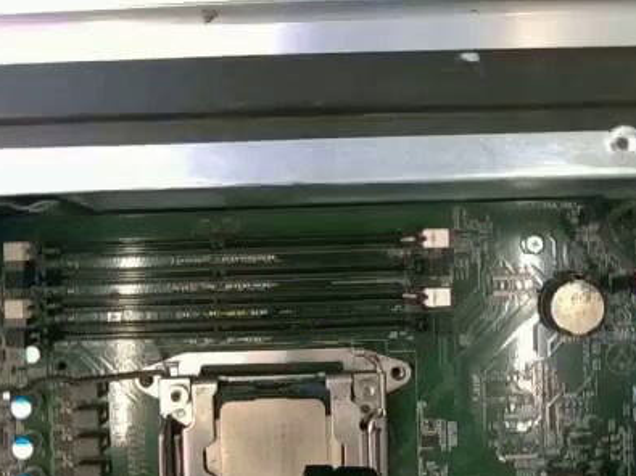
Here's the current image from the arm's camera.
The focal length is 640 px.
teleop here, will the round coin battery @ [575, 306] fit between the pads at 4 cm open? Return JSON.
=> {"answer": true}
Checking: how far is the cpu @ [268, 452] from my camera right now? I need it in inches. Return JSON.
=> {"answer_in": 9.2}
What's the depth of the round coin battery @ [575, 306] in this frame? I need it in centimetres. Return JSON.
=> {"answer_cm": 23.7}
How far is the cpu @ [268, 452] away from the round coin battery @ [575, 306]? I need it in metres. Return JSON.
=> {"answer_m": 0.126}
